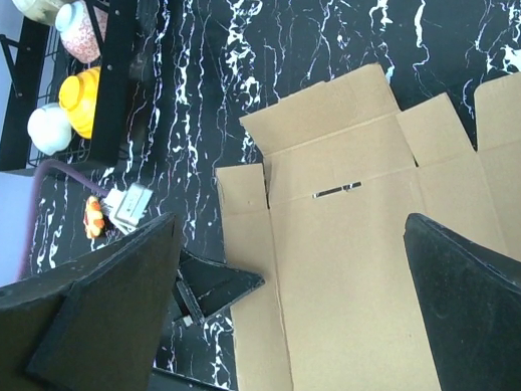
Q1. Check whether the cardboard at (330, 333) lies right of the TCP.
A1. yes

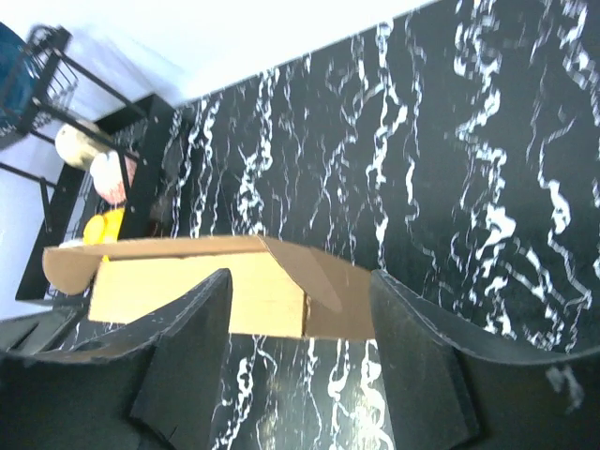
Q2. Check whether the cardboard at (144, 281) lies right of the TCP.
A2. no

